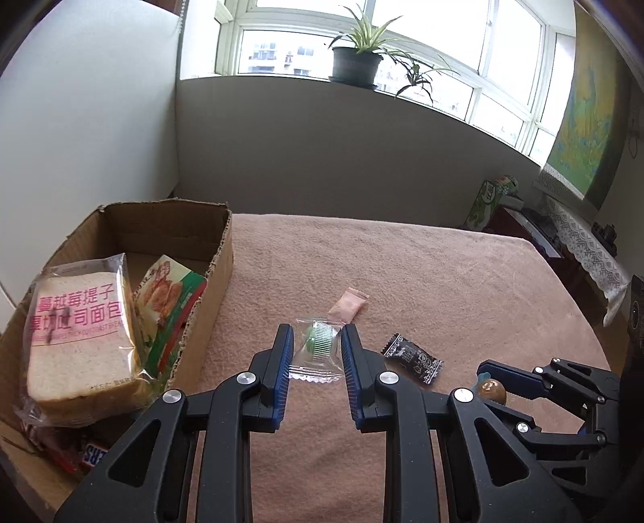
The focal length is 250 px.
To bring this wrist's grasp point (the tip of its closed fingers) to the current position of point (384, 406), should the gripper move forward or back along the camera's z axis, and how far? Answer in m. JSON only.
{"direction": "back", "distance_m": 0.063}

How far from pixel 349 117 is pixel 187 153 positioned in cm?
47.6

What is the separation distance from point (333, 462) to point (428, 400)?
0.325ft

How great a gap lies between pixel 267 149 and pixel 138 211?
52.1 cm

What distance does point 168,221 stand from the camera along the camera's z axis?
20.9 cm

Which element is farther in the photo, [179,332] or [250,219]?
[250,219]

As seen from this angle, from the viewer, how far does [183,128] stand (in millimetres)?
542

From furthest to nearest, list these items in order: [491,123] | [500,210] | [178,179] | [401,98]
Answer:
[491,123] > [500,210] > [178,179] > [401,98]

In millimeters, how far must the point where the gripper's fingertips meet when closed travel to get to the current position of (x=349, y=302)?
96

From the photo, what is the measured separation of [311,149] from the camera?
662 mm

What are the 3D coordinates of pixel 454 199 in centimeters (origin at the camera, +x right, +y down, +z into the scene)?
(54.4, -26.9, 85.1)

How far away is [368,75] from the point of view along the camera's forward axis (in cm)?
53.8

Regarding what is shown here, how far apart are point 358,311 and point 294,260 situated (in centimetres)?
8.6

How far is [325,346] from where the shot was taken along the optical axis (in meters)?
0.114

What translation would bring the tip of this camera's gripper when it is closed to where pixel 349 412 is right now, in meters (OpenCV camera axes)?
(0.022, 0.065, 0.018)

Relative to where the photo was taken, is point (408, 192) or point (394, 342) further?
point (408, 192)

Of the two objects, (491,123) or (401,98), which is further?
(491,123)

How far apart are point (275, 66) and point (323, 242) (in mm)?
1320

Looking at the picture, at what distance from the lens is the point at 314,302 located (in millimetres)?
222

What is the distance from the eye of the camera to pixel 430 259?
0.299m

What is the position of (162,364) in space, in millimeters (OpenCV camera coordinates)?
(-91, 57, 117)

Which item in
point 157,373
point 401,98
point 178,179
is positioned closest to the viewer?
point 157,373

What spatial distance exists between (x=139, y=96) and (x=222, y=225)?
41.9 centimetres

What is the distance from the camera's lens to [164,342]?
122 millimetres

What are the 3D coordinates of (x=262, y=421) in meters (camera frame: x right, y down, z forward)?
(-0.017, 0.047, 0.064)

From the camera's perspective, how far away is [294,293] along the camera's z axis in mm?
225

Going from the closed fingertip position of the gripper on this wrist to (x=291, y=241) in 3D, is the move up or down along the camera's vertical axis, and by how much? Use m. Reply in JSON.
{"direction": "up", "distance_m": 0.064}
